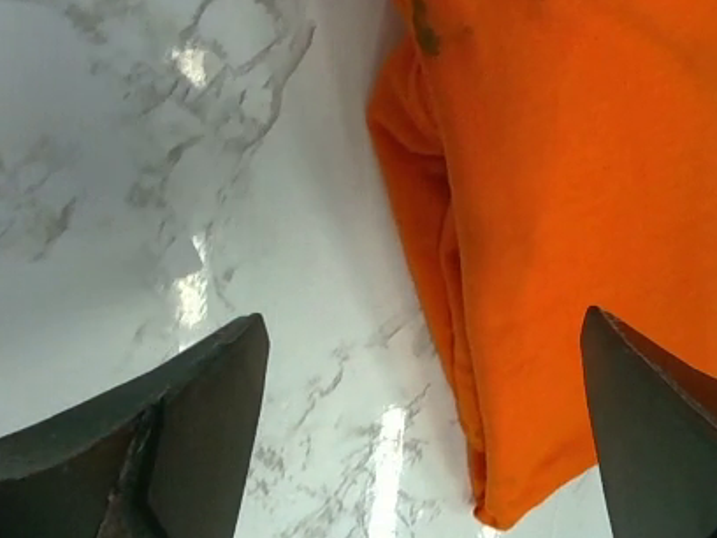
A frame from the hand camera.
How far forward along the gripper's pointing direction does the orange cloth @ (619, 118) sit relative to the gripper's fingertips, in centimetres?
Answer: Roughly 5.9 cm.
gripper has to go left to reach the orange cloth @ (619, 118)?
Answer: No
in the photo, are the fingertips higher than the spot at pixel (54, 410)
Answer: Yes.
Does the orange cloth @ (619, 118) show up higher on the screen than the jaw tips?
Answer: Yes.
